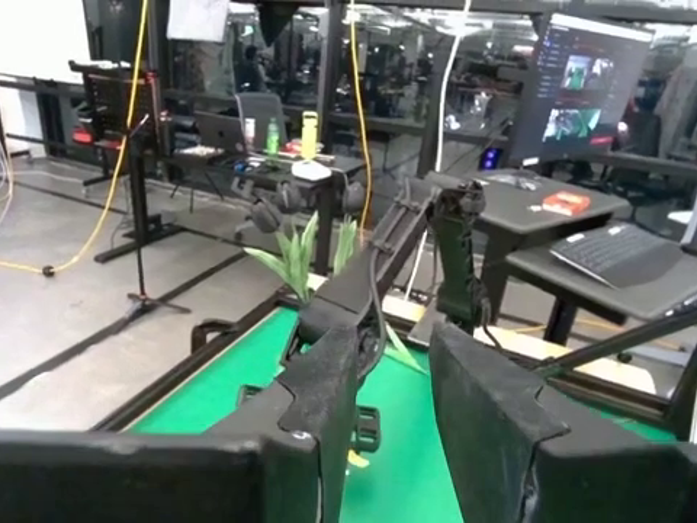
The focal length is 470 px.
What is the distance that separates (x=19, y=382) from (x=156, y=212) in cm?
179.9

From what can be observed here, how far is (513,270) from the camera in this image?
118.8 centimetres

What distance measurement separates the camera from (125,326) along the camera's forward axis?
91.14 inches

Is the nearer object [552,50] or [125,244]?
[552,50]

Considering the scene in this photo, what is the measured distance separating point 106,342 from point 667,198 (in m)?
3.594

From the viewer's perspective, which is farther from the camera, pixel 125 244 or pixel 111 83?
pixel 125 244

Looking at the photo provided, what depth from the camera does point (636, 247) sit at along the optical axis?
124.6 centimetres

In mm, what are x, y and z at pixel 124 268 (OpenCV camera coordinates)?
(-1377, 40, 2845)

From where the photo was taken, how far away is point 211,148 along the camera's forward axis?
8.214 feet

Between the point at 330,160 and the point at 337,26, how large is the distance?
137.1cm

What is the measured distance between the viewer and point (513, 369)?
0.289 ft

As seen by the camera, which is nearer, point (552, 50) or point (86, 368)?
point (552, 50)

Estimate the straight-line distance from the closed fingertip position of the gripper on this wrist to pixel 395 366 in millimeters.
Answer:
735

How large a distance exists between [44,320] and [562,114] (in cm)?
241.2

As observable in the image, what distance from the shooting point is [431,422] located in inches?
27.80

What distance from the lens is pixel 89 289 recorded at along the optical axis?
101.30 inches

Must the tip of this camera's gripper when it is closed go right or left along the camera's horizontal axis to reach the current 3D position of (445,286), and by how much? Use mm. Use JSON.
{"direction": "right", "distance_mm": 147}

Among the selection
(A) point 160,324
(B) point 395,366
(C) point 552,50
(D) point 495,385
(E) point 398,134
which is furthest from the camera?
(E) point 398,134

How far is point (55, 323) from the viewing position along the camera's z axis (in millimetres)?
2264

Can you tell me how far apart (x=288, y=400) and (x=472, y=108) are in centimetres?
356.5

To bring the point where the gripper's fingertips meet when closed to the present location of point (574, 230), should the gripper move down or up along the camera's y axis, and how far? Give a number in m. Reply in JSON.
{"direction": "up", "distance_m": 0.104}

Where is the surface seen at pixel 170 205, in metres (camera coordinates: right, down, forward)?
(-1.463, -0.459, 3.830)

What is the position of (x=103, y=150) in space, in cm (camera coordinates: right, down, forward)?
(-131.1, -59.5, 248.2)

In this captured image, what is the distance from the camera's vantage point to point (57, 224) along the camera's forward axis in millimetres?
3299

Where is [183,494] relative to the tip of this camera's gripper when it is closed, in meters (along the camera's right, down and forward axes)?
(-0.024, 0.003, -0.064)

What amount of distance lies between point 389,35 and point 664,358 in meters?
2.682

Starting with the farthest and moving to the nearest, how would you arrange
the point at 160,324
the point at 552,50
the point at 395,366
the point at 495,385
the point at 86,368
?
the point at 160,324 → the point at 86,368 → the point at 552,50 → the point at 395,366 → the point at 495,385
